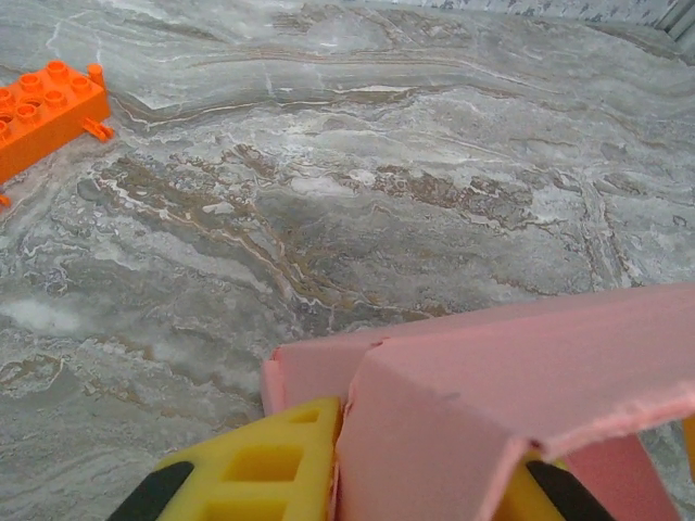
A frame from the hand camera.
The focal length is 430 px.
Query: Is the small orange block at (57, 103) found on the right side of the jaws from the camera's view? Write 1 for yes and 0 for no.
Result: 0
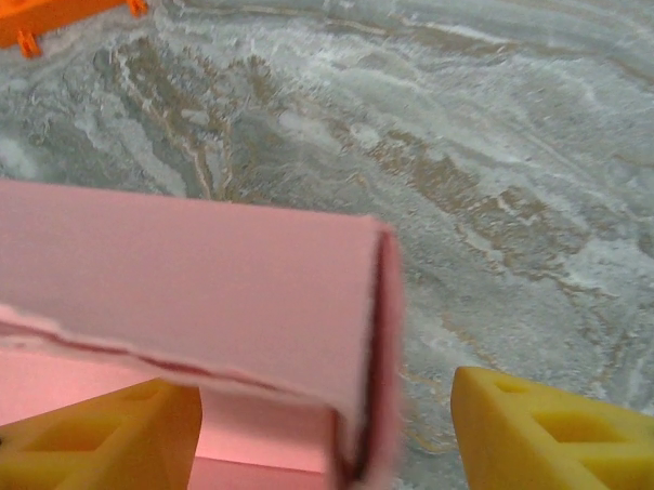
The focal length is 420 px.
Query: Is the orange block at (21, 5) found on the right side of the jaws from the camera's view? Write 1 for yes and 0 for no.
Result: 0
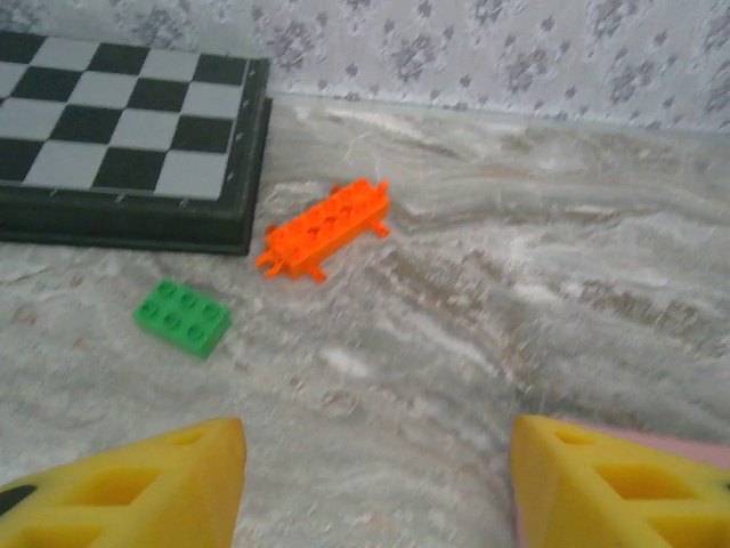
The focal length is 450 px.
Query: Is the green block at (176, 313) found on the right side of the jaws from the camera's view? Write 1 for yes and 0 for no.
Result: 0
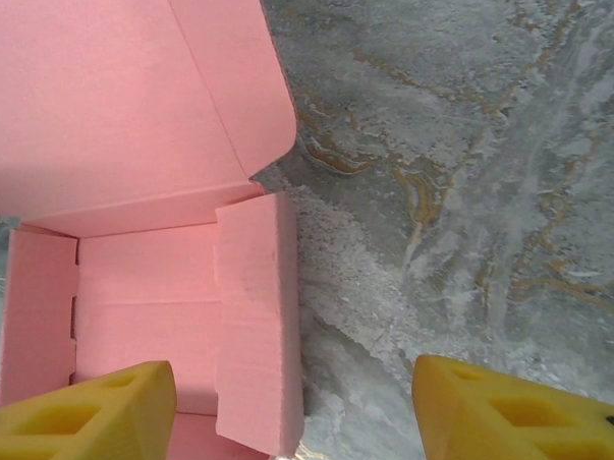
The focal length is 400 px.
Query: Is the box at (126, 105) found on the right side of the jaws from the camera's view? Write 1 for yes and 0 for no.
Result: 0
